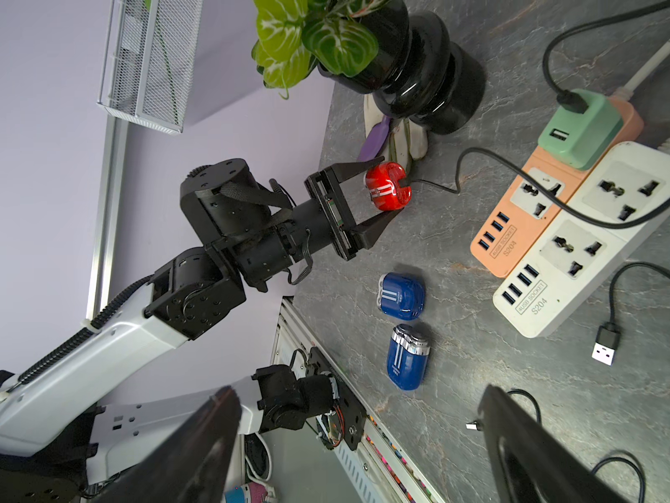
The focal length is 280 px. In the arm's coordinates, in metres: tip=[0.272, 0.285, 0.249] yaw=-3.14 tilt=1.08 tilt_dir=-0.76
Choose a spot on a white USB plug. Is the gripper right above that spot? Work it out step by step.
White USB plug: pixel (605, 348)
Where the gripper would land: (590, 345)
Error right in the image ~ 0.011 m
Error up in the image ~ 0.000 m
Image right, in the arm's axes = (cos(yaw), sin(yaw)) = (cos(-3.14), sin(-3.14)) = (-1.000, -0.002)
Image up, in the arm's axes = (-sin(yaw), cos(yaw)) = (0.002, -1.000)
Move = error right * image right + error up * image up = 0.011 * (-1.000, -0.002) + 0.000 * (0.002, -1.000) = (-0.011, 0.000) m
New position = tip + move = (0.272, 0.285) + (-0.011, 0.000) = (0.261, 0.285) m
Distance to move = sqrt((-0.011)**2 + 0.000**2) = 0.011 m
Lined up (within 0.02 m)? 0.011 < 0.02, so yes
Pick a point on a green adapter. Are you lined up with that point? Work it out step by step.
Green adapter: pixel (580, 130)
Where the gripper would land: (590, 345)
Error right in the image ~ 0.030 m (measured in the arm's xy plane; from this camera angle, the point appears left of the landing spot)
Error up in the image ~ 0.142 m
Image right, in the arm's axes = (cos(yaw), sin(yaw)) = (cos(-3.14), sin(-3.14)) = (-1.000, -0.002)
Image up, in the arm's axes = (-sin(yaw), cos(yaw)) = (0.002, -1.000)
Move = error right * image right + error up * image up = 0.030 * (-1.000, -0.002) + 0.142 * (0.002, -1.000) = (-0.030, -0.142) m
New position = tip + move = (0.272, 0.285) + (-0.030, -0.142) = (0.242, 0.143) m
Distance to move = sqrt((-0.030)**2 + (-0.142)**2) = 0.145 m
Lined up (within 0.02 m)? 0.145 >= 0.02, so no
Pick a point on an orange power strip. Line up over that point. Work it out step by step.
Orange power strip: pixel (519, 209)
Where the gripper would land: (590, 345)
Error right in the image ~ -0.032 m
Error up in the image ~ 0.112 m
Image right, in the arm's axes = (cos(yaw), sin(yaw)) = (cos(-3.14), sin(-3.14)) = (-1.000, -0.002)
Image up, in the arm's axes = (-sin(yaw), cos(yaw)) = (0.002, -1.000)
Move = error right * image right + error up * image up = -0.032 * (-1.000, -0.002) + 0.112 * (0.002, -1.000) = (0.032, -0.112) m
New position = tip + move = (0.272, 0.285) + (0.032, -0.112) = (0.304, 0.173) m
Distance to move = sqrt(0.032**2 + (-0.112)**2) = 0.116 m
Already lined up (within 0.02 m)? 0.116 >= 0.02, so no
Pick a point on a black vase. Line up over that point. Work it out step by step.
Black vase: pixel (423, 73)
Where the gripper would land: (590, 345)
Error right in the image ~ -0.085 m
Error up in the image ~ 0.249 m
Image right, in the arm's axes = (cos(yaw), sin(yaw)) = (cos(-3.14), sin(-3.14)) = (-1.000, -0.002)
Image up, in the arm's axes = (-sin(yaw), cos(yaw)) = (0.002, -1.000)
Move = error right * image right + error up * image up = -0.085 * (-1.000, -0.002) + 0.249 * (0.002, -1.000) = (0.085, -0.249) m
New position = tip + move = (0.272, 0.285) + (0.085, -0.249) = (0.357, 0.036) m
Distance to move = sqrt(0.085**2 + (-0.249)**2) = 0.263 m
Already lined up (within 0.02 m)? 0.263 >= 0.02, so no
